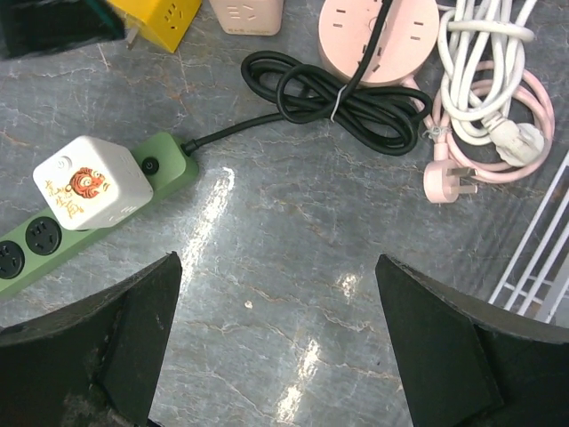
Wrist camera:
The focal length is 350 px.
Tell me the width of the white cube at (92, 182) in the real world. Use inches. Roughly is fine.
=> around 3 in
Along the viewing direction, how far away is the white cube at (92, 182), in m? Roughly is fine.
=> around 0.26 m
